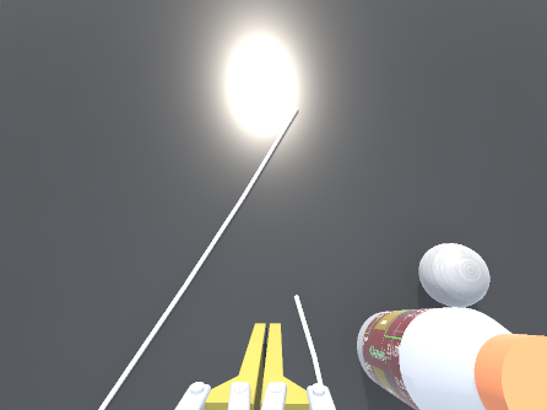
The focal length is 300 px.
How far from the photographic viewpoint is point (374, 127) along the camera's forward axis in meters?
0.272

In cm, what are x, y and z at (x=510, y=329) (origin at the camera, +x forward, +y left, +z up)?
(21.0, -17.1, -8.9)

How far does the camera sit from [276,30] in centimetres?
31.8

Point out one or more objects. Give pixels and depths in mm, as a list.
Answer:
- bottle (488, 379): 90 mm
- ball (454, 275): 185 mm

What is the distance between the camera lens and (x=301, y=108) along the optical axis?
28.1 centimetres

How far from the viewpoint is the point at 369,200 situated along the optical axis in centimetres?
24.7

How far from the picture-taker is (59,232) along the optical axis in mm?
243

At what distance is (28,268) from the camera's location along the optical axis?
0.234 m

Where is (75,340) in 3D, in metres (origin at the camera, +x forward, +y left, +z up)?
(0.215, 0.137, -0.093)

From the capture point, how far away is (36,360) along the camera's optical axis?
0.212 metres

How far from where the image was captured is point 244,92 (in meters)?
0.289
